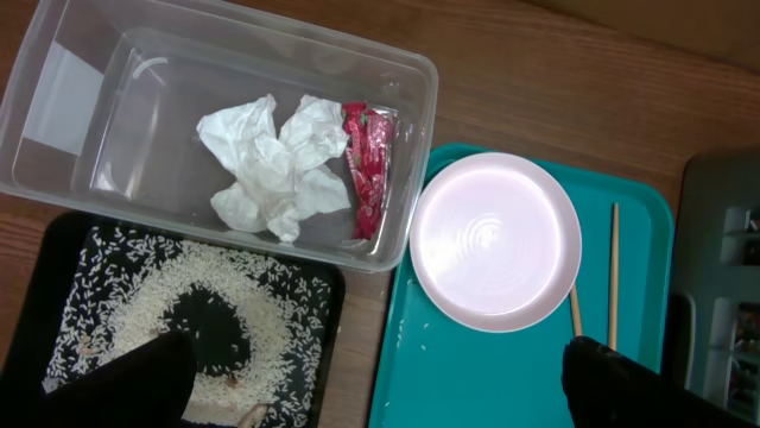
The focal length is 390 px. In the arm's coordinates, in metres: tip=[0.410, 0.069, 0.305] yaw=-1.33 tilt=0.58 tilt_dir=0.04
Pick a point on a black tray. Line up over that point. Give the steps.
Black tray: at (327, 356)
Where the gripper would land: (340, 282)
Error right in the image ≈ -0.013 m
Error up in the image ≈ -0.073 m
Image right, in the arm's axes = (cos(yaw), sin(yaw)) = (cos(-1.33), sin(-1.33)) = (0.238, -0.971)
Image up, in the arm's axes = (-sin(yaw), cos(yaw)) = (0.971, 0.238)
Move = error right * image right + error up * image up = -0.013 * (0.238, -0.971) + (-0.073) * (0.971, 0.238) = (-0.074, -0.005) m
New position = tip + move = (0.410, 0.069) + (-0.074, -0.005) = (0.336, 0.064) m
Distance to move = sqrt((-0.074)^2 + (-0.005)^2) = 0.074 m
Already lined up (within 0.02 m)? 0.074 >= 0.02, so no
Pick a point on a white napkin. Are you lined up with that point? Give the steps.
White napkin: at (272, 167)
Where the gripper would land: (340, 282)
Error right in the image ≈ -0.066 m
Error up in the image ≈ 0.107 m
Image right, in the arm's axes = (cos(yaw), sin(yaw)) = (cos(-1.33), sin(-1.33)) = (0.238, -0.971)
Image up, in the arm's axes = (-sin(yaw), cos(yaw)) = (0.971, 0.238)
Move = error right * image right + error up * image up = -0.066 * (0.238, -0.971) + 0.107 * (0.971, 0.238) = (0.088, 0.090) m
New position = tip + move = (0.410, 0.069) + (0.088, 0.090) = (0.498, 0.159) m
Distance to move = sqrt(0.088^2 + 0.090^2) = 0.126 m
Lined up (within 0.02 m)? 0.126 >= 0.02, so no
